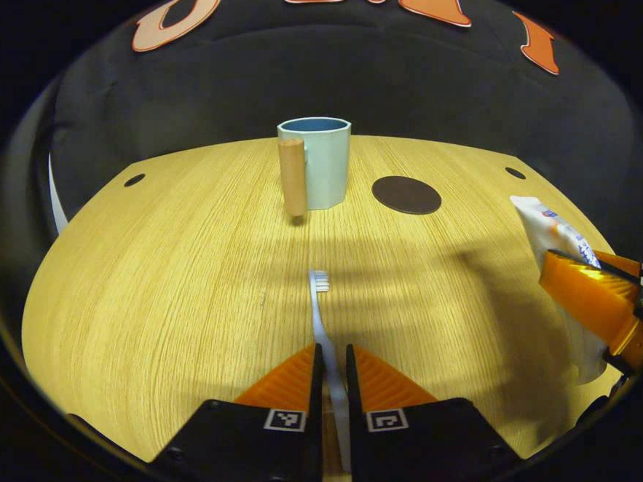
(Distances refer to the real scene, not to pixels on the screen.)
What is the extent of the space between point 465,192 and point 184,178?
0.470m

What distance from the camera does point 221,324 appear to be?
164mm

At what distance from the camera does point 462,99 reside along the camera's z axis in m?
0.352

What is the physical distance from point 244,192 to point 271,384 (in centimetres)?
27.5

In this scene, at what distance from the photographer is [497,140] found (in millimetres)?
414

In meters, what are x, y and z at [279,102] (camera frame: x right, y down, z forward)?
(-0.087, -0.324, 0.394)

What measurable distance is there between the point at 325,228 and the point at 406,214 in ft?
0.320

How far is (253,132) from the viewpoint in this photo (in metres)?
0.457

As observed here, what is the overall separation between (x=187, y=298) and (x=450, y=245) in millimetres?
267

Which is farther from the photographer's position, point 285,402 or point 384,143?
point 384,143

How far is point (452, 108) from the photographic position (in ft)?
1.234

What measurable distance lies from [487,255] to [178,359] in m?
0.316

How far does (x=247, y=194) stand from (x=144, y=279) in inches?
7.07

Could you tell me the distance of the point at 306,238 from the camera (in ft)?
0.761

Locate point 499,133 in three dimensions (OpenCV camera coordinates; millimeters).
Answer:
(444, -312, 394)

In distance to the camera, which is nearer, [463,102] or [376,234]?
[376,234]

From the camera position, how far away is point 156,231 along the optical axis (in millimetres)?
252

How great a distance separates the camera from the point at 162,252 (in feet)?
0.737

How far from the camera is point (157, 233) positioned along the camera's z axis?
9.80 inches

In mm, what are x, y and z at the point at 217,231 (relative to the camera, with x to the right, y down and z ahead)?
(-118, -13, 245)

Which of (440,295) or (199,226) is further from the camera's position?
(199,226)

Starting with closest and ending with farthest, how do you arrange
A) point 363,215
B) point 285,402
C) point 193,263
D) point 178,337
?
point 285,402, point 178,337, point 193,263, point 363,215

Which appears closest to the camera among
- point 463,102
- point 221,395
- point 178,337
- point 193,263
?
point 221,395
